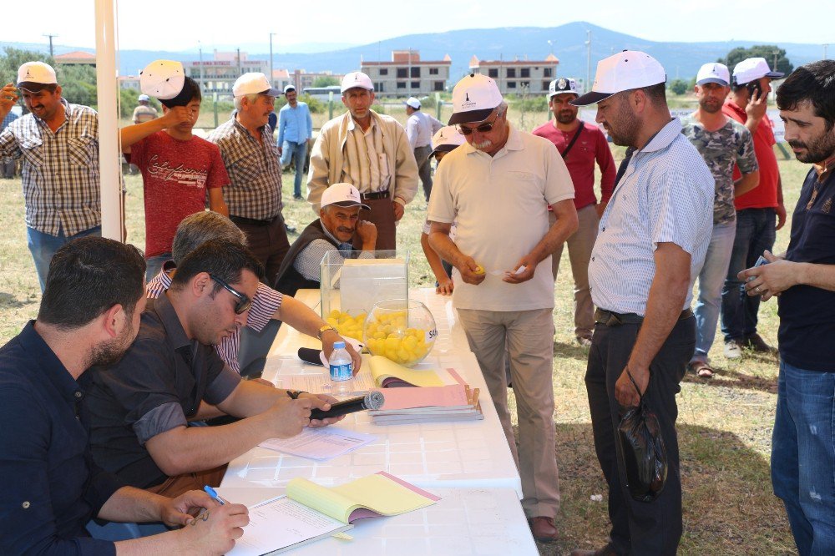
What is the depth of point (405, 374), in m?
2.631
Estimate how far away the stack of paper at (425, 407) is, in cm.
233.2
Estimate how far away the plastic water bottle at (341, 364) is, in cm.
259.2
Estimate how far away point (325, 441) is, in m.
2.188
